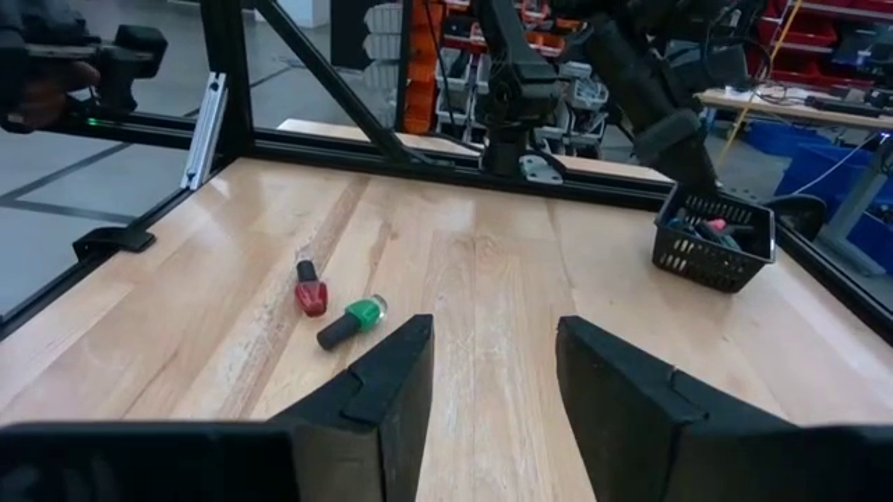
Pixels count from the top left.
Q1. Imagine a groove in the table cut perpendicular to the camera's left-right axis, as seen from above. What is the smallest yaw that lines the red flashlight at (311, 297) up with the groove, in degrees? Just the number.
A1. 34

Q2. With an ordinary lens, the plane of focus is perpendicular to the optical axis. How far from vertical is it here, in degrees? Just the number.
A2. 32

